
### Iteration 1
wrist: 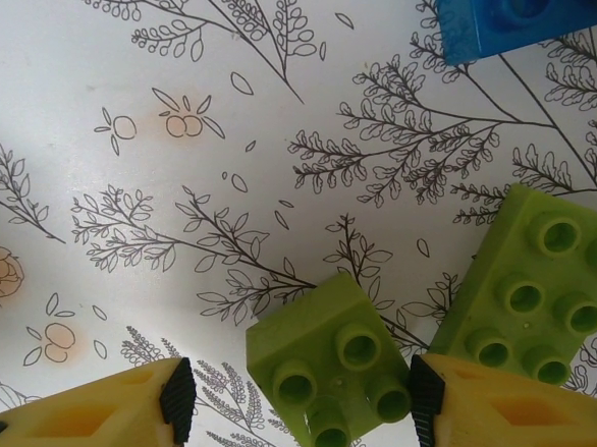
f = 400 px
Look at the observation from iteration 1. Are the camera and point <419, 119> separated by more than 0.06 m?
Yes.

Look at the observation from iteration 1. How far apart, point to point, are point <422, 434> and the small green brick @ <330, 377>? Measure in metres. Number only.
0.023


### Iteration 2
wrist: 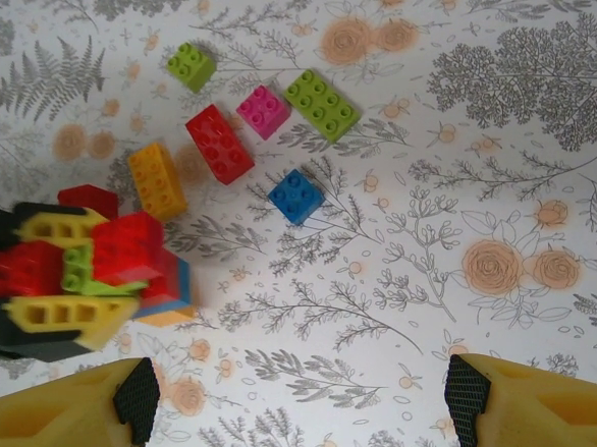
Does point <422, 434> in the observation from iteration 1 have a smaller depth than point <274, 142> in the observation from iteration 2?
Yes.

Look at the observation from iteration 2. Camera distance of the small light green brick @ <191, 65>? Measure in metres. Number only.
0.357

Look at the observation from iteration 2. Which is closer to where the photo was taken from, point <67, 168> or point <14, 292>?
point <14, 292>

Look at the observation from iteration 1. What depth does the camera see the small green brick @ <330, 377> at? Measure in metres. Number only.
0.094

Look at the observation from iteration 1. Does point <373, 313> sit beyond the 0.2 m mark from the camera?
No.

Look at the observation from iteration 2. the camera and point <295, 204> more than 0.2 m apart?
Yes.

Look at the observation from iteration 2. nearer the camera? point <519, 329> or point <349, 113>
point <519, 329>

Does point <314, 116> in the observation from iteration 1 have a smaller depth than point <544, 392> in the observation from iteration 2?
No.

